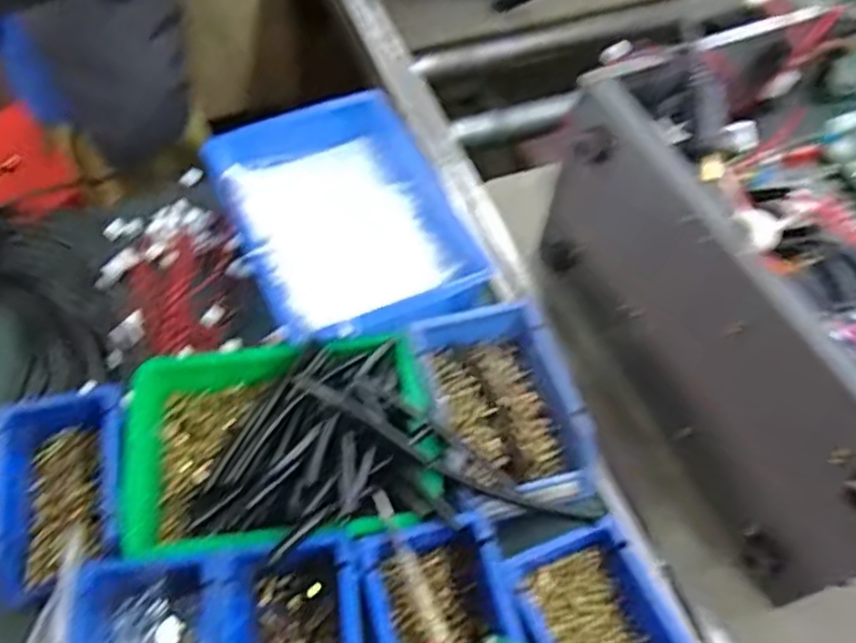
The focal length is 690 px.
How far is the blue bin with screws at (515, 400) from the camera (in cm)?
60.6
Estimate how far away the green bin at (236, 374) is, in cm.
58.7
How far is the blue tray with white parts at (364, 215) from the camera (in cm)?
71.9
